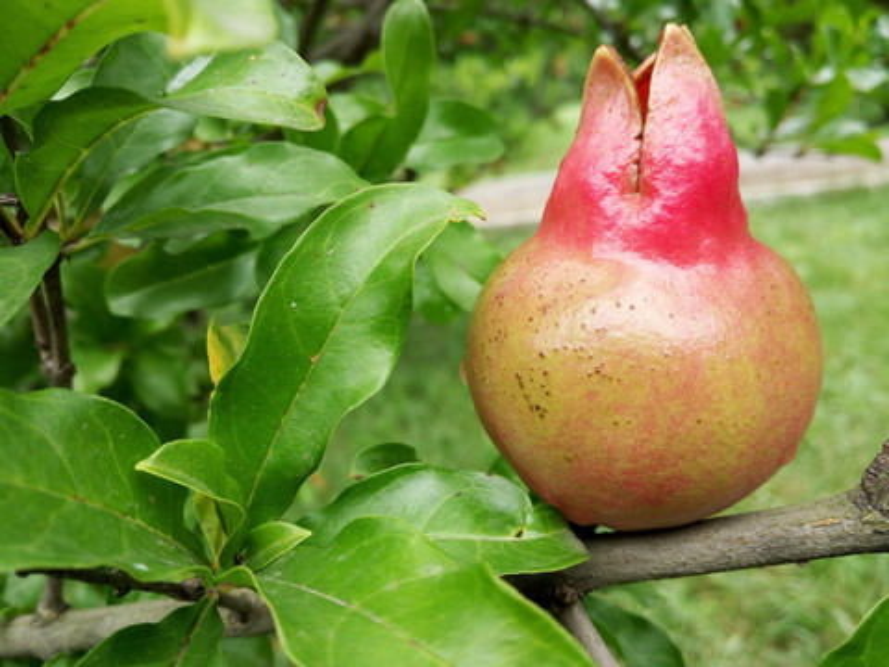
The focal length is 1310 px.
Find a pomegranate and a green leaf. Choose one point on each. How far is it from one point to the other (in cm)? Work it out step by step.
Pomegranate: at (645, 314), depth ≈ 18.3 cm
Green leaf: at (325, 336), depth ≈ 19.3 cm
Offset across the image ≈ 4.6 cm
Depth offset = 19.3 − 18.3 = 1.0 cm
Distance = √(offset across the image² + depth offset²) = √(4.6² + 1.0²) = 4.7 cm
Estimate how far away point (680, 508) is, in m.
0.191
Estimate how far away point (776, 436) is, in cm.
18.9
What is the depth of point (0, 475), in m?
0.162
